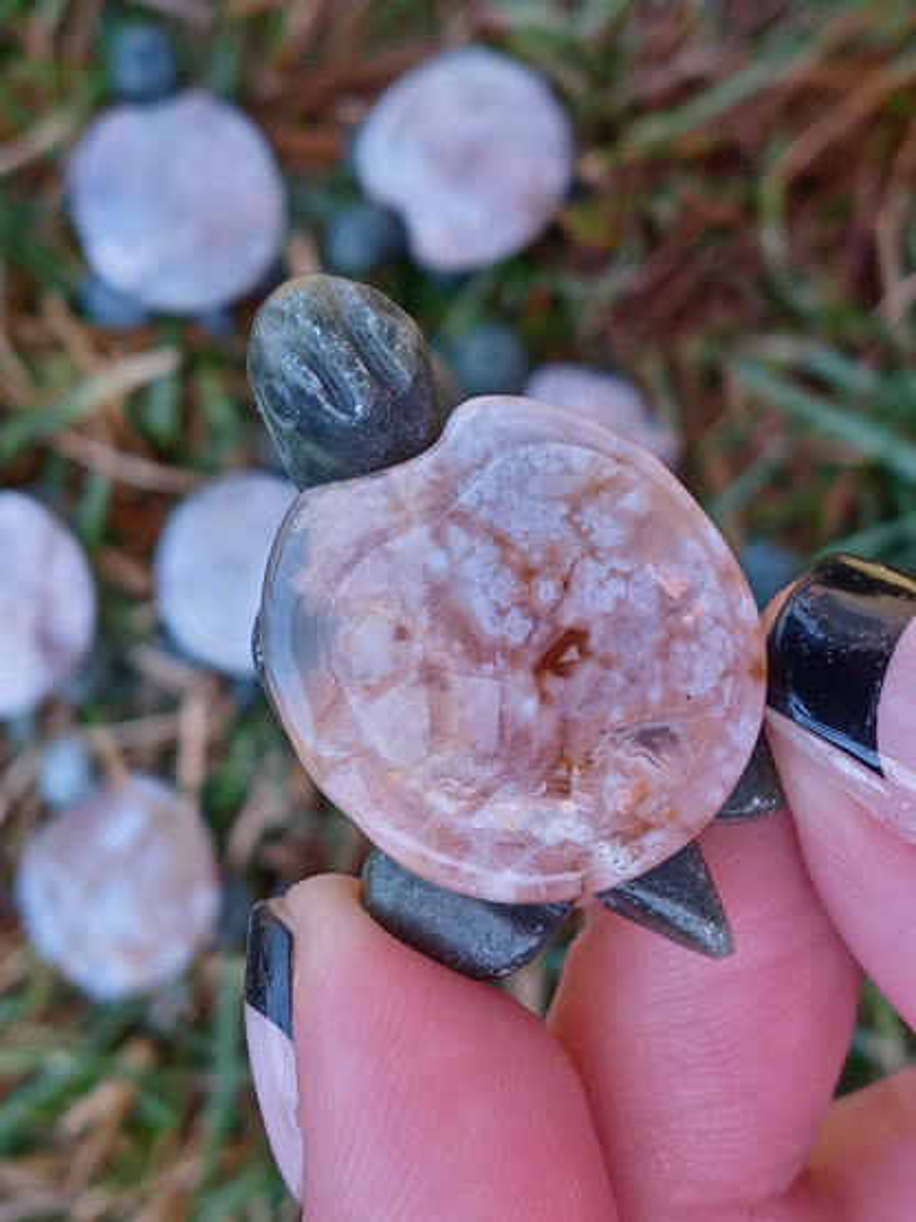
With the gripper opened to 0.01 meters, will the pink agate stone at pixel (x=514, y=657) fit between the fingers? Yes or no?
No
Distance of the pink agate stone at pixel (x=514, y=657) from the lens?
Around 10 centimeters.
